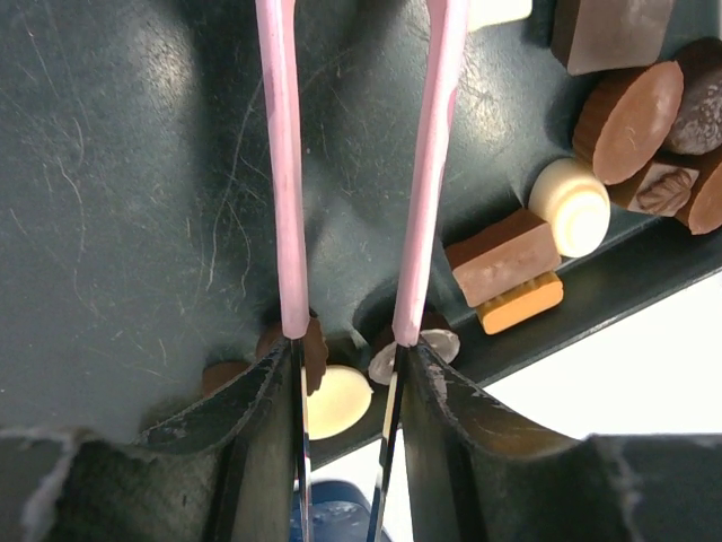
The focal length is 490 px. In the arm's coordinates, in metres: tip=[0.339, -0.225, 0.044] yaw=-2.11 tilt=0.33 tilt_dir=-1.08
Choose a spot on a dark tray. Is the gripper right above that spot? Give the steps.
Dark tray: at (76, 277)
Going straight down, the gripper lands at: (335, 272)
Gap right in the image ≈ -0.086 m
Gap up in the image ≈ 0.009 m
Image right, in the arm's axes = (cos(yaw), sin(yaw)) = (cos(-2.11), sin(-2.11)) = (-0.513, -0.858)
Image up, in the arm's axes = (-sin(yaw), cos(yaw)) = (0.858, -0.513)
Move = gap right × image right + gap up × image up = -0.086 × (-0.513, -0.858) + 0.009 × (0.858, -0.513) = (0.052, 0.069) m
Goal = tip + move = (0.339, -0.225) + (0.052, 0.069) = (0.391, -0.156) m
Distance to move = √(0.052² + 0.069²) = 0.086 m
Lined up (within 0.02 m)? 0.086 ≥ 0.02, so no
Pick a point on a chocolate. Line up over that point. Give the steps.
Chocolate: at (710, 62)
Going straight down, the gripper lands at: (335, 272)
Gap right in the image ≈ 0.114 m
Gap up in the image ≈ 0.069 m
Image right, in the arm's axes = (cos(yaw), sin(yaw)) = (cos(-2.11), sin(-2.11)) = (-0.513, -0.858)
Image up, in the arm's axes = (-sin(yaw), cos(yaw)) = (0.858, -0.513)
Move = gap right × image right + gap up × image up = 0.114 × (-0.513, -0.858) + 0.069 × (0.858, -0.513) = (0.001, -0.133) m
Goal = tip + move = (0.339, -0.225) + (0.001, -0.133) = (0.340, -0.358) m
Distance to move = √(0.001² + (-0.133)²) = 0.133 m
Lined up already (within 0.02 m)? 0.133 ≥ 0.02, so no
